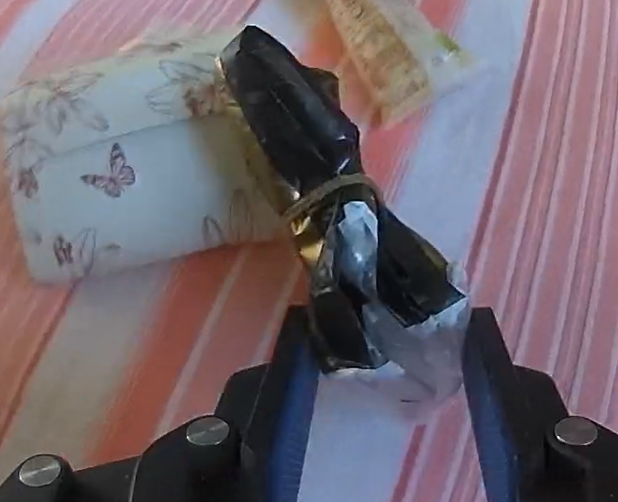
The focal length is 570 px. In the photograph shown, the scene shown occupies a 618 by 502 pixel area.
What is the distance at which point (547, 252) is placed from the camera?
0.459ft

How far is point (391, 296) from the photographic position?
100 mm

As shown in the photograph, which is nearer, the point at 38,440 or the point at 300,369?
the point at 300,369

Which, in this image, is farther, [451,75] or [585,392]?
[451,75]

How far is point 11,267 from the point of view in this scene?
16.6 centimetres

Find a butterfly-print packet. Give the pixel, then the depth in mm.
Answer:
(135,170), 141 mm

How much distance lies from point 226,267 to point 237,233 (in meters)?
0.011

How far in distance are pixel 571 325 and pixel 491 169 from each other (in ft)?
0.164

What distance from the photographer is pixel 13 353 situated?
154 mm

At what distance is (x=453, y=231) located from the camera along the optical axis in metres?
0.146

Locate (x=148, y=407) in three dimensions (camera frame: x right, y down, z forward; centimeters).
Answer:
(-4.4, 4.2, 14.4)

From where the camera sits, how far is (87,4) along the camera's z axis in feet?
0.718

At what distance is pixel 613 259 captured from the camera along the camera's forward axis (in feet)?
0.446

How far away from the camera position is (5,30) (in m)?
0.216

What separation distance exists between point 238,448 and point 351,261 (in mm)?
38

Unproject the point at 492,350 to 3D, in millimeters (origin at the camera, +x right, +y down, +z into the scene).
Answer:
(33, 19, 98)

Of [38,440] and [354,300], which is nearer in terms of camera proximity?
[354,300]

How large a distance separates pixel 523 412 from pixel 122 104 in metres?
0.118

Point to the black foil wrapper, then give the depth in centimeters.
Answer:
(336, 234), 10.0 centimeters
